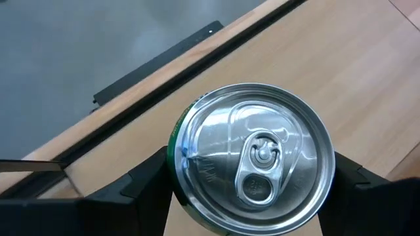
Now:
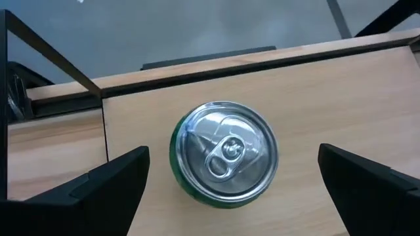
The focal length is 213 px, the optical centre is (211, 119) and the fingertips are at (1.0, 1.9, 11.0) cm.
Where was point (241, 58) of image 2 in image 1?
[199, 48]
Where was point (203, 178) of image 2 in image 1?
[241, 212]
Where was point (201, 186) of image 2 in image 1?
[244, 224]
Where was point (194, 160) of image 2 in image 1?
[217, 193]
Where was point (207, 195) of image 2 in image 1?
[257, 233]
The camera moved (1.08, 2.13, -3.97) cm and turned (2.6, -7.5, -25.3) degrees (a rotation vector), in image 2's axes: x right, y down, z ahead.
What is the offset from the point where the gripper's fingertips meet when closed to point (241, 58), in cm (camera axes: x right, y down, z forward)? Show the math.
Same point in image 1: (199, 48)
Lens distortion: small
With the camera's turn undone = (199, 48) rotated by (-2.6, 7.5, 25.3) degrees = (255, 65)
Disparity in x = 255 - 241 = 14 px
Pixels from centre = 255 - 211 = 44 px
Depth = (focal length * move right - pixels from centre * move ahead) / disparity = (213 * 1.08 - 44 * (-3.97)) / 14 = (230.04 - (-174.68)) / 14 = 404.72 / 14 = 28.9 cm
Right of the camera = (x - centre x) * depth / focal length = (241 - 211) * 28.9 / 213 = 4.1 cm
Down from the camera = (y - centre y) * depth / focal length = (58 - 119) * 28.9 / 213 = -8.3 cm
Offset = (right, down, depth) - fingertips = (4.1, -8.3, 28.9) - (1.0, 1.9, 11.0) = (3.1, -10.2, 17.9) cm
Would the fingertips close on that exact spot? no
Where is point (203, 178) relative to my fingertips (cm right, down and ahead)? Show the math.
Same point in image 1: (241, 212)
Lens distortion: small
With the camera's turn undone = (241, 212) rotated by (-2.6, 7.5, 25.3) degrees = (223, 235)
Disparity in y = 235 - 178 = 57 px
Pixels from centre = 235 - 119 = 116 px
Depth = (focal length * move down - pixels from centre * move ahead) / disparity = (213 * 2.13 - 116 * (-3.97)) / 57 = (453.69 - (-460.52)) / 57 = 914.21 / 57 = 16.0 cm
Right of the camera = (x - centre x) * depth / focal length = (203 - 211) * 16.0 / 213 = -0.6 cm
Down from the camera = (y - centre y) * depth / focal length = (178 - 119) * 16.0 / 213 = 4.4 cm
Offset = (right, down, depth) - fingertips = (-0.6, 4.4, 16.0) - (1.0, 1.9, 11.0) = (-1.6, 2.5, 5.0) cm
Would the fingertips close on that exact spot? no
